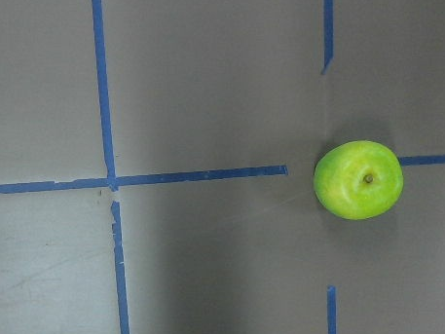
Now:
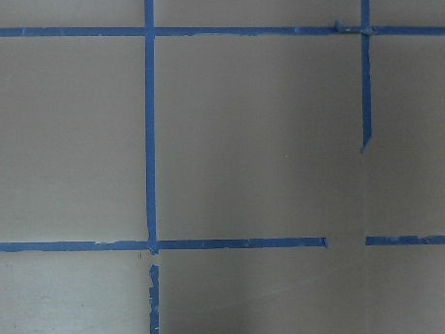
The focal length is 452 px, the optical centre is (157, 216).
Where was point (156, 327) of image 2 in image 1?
[120, 262]
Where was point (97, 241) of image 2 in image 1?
[57, 181]
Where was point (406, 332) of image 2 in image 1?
[365, 253]
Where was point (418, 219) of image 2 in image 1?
[380, 141]
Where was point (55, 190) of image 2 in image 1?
[8, 130]
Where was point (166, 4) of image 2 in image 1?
out of view
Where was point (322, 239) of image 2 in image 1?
[283, 166]
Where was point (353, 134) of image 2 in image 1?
[315, 55]
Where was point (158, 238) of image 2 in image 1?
[117, 174]
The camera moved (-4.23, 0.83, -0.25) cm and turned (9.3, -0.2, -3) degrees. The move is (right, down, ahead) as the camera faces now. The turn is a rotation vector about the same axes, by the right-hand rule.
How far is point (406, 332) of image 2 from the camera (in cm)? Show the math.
In image 1: (365, 253)
Lens distortion: small
Corrected for the turn = (365, 253) rotated by (-9.3, 0.2, 3) degrees = (369, 340)
Parallax in x = 369 - 406 = -37 px
Pixels from centre = 369 - 157 = 212 px
Depth = (focal length * move right - pixels from centre * move ahead) / parallax = (452 * (-4.23) - 212 * (-0.25)) / (-37) = (-1911.96 - (-53)) / (-37) = -1858.96 / (-37) = 50.2 cm
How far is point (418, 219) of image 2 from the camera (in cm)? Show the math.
In image 1: (380, 141)
Lens distortion: small
Corrected for the turn = (380, 141) rotated by (-9.3, 0.2, 3) degrees = (381, 227)
Parallax in x = 381 - 418 = -37 px
Pixels from centre = 381 - 157 = 224 px
Depth = (focal length * move right - pixels from centre * move ahead) / parallax = (452 * (-4.23) - 224 * (-0.25)) / (-37) = (-1911.96 - (-56)) / (-37) = -1855.96 / (-37) = 50.2 cm
